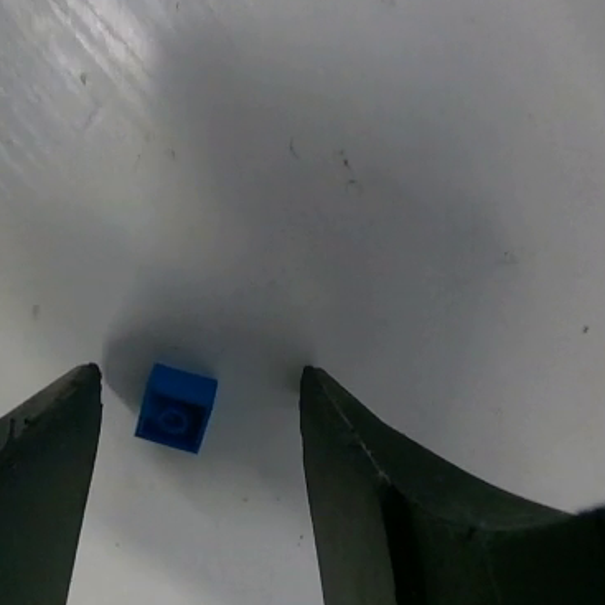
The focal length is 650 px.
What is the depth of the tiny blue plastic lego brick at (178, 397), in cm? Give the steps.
Real size ≈ 1.8 cm
Edge pixels: (166, 444), (186, 372)
Apparent size = √((186 - 166)² + (444 - 372)²) = 75 px
Depth = focal length × real size / apparent size = 650 × 1.8 / 75 = 15.6 cm
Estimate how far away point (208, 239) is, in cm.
13.6
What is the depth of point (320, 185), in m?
0.128
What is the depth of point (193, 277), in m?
0.141
